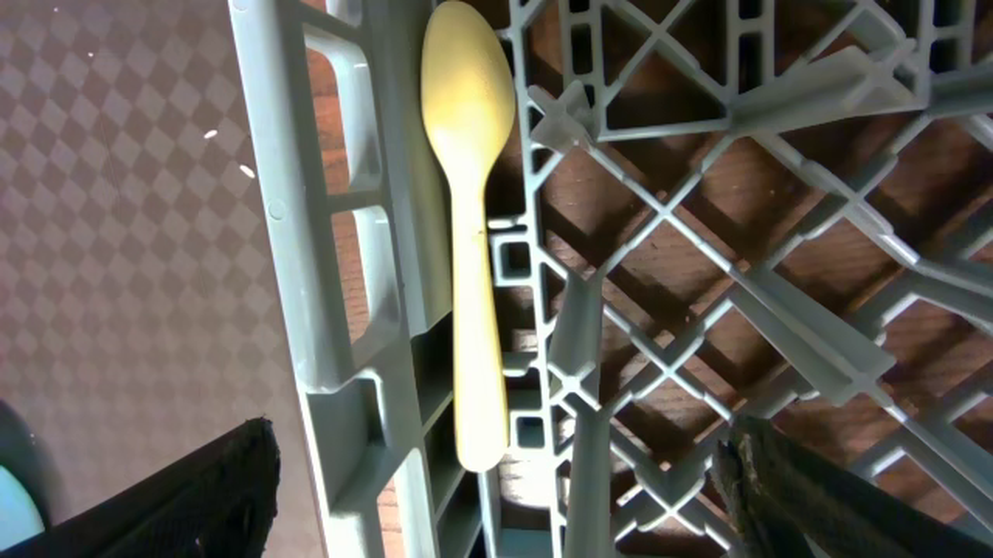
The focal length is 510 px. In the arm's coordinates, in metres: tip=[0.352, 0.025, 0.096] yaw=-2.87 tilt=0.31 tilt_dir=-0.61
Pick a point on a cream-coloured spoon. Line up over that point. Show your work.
Cream-coloured spoon: at (467, 86)
Spot straight below the gripper: (543, 328)
Gap right in the image ~ -0.021 m
Gap up in the image ~ 0.080 m
Image right, in the arm's axes = (cos(yaw), sin(yaw)) = (cos(-2.87), sin(-2.87)) = (-0.963, -0.268)
Image up, in the arm's axes = (-sin(yaw), cos(yaw)) = (0.268, -0.963)
Move = gap right * image right + gap up * image up = -0.021 * (-0.963, -0.268) + 0.080 * (0.268, -0.963) = (0.042, -0.071) m
Target = tip + move = (0.352, 0.025) + (0.042, -0.071) = (0.394, -0.046) m
Distance to move = sqrt(0.042**2 + (-0.071)**2) = 0.082 m
Already lined up (within 0.02 m)? 0.082 >= 0.02, so no
